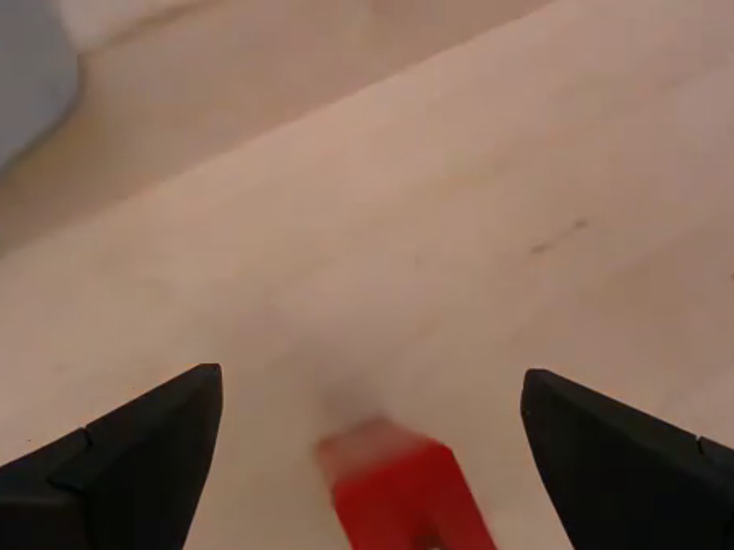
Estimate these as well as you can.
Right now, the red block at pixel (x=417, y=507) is 2.6 cm from the gripper tips.
